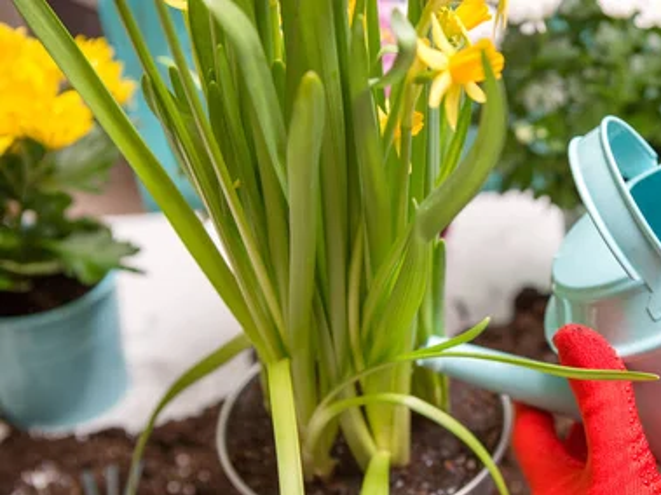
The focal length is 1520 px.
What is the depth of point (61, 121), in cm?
78.9
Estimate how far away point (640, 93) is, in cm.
87.2
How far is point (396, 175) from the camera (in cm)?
63.5
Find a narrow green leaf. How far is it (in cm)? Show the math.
Location: (306, 229)
Edges: (302, 417), (306, 75)
Size in the image = √((306 - 302)² + (417 - 75)²) = 342 px
Actual size ≈ 13.2 cm
Distance = focal length × actual size / size in the image = 1520 × 13.2 / 342 = 58.7 cm
